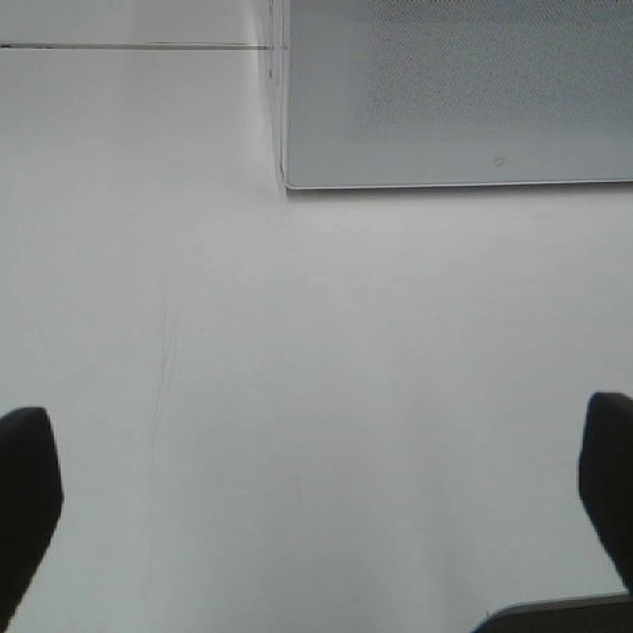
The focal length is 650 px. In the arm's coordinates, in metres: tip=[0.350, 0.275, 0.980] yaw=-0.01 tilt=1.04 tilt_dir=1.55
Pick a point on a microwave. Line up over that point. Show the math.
Microwave: pixel (501, 92)
Spot straight below the gripper: below the image
Offset right in the image ≈ 0.142 m
Offset up in the image ≈ 0.382 m
Image right, in the arm's axes = (cos(yaw), sin(yaw)) = (cos(-0.01), sin(-0.01)) = (1.000, -0.010)
Image up, in the arm's axes = (-sin(yaw), cos(yaw)) = (0.010, 1.000)
Move = offset right · image right + offset up · image up = 0.142 · (1.000, -0.010) + 0.382 · (0.010, 1.000) = (0.146, 0.381) m
New position = tip + move = (0.350, 0.275) + (0.146, 0.381) = (0.496, 0.656) m
Distance to move = √(0.146² + 0.381²) = 0.408 m
Lined up already (within 0.02 m)? 0.408 ≥ 0.02, so no
